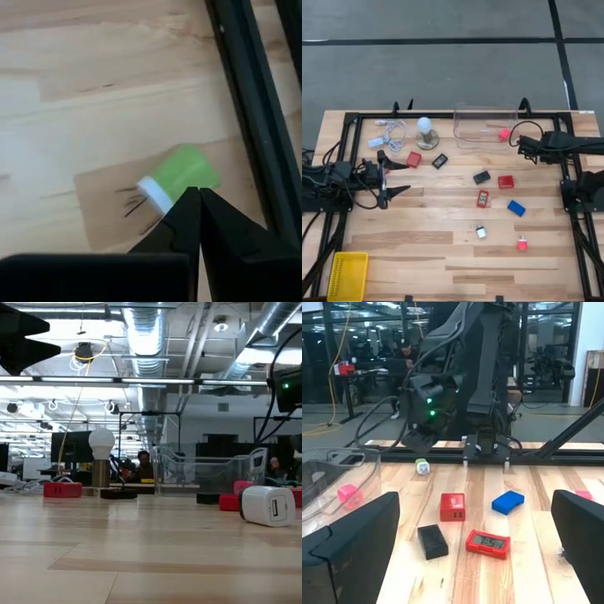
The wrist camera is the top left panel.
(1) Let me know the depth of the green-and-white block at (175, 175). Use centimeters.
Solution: It's roughly 15.5 cm from the lens.
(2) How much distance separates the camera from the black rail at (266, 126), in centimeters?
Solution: 15.7 cm from the camera.
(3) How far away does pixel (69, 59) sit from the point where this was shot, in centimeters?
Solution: Looks like 16.0 cm.
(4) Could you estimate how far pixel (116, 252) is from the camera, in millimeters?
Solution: Estimated at 150 mm.
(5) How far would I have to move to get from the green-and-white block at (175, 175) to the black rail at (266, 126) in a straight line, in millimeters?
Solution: I get 62 mm.
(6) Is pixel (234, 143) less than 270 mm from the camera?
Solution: Yes
